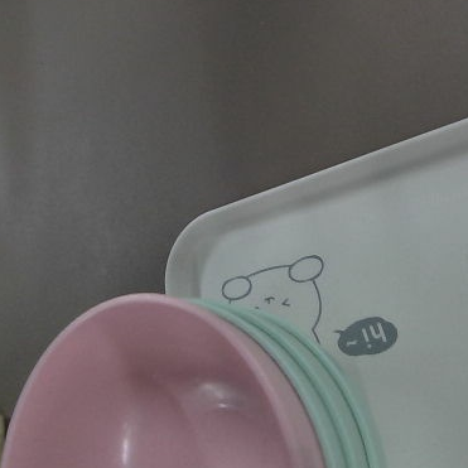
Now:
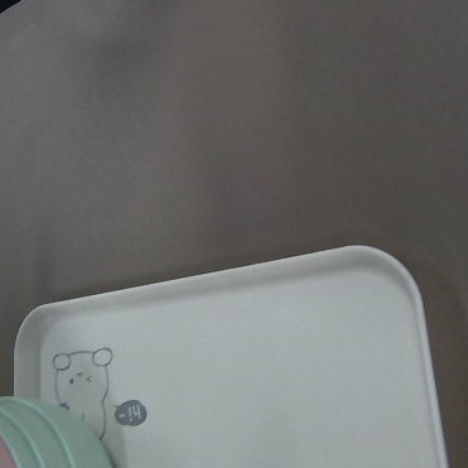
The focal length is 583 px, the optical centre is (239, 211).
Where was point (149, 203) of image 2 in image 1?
[357, 60]
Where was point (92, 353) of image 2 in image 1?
[288, 267]
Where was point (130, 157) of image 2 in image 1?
[318, 13]
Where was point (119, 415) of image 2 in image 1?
[346, 343]
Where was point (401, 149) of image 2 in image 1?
out of view
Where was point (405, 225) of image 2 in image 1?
out of view
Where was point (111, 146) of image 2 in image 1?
[285, 9]
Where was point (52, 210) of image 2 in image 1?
[200, 104]
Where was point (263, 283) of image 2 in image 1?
out of view
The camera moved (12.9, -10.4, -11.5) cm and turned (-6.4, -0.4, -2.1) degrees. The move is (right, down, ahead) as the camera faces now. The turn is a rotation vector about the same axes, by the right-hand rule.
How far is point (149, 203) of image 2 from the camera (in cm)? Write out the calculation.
Same point in image 1: (357, 60)
Lens distortion: small
Without the rotation = (357, 60) rotated by (6.4, 0.4, 2.1) degrees = (372, -7)
Disparity in x = 372 - 149 = 223 px
Pixels from centre = 372 - 239 = 133 px
Depth = (focal length * move right - pixels from centre * move ahead) / disparity = (583 * 12.9 - 133 * (-11.5)) / 223 = (7520.7 - (-1529.5)) / 223 = 9050.2 / 223 = 40.6 cm
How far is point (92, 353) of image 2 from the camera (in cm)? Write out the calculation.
Same point in image 1: (288, 267)
Lens distortion: small
Without the rotation = (288, 267) rotated by (6.4, 0.4, 2.1) degrees = (291, 204)
Disparity in x = 291 - 92 = 199 px
Pixels from centre = 291 - 239 = 52 px
Depth = (focal length * move right - pixels from centre * move ahead) / disparity = (583 * 12.9 - 52 * (-11.5)) / 199 = (7520.7 - (-598)) / 199 = 8118.7 / 199 = 40.8 cm
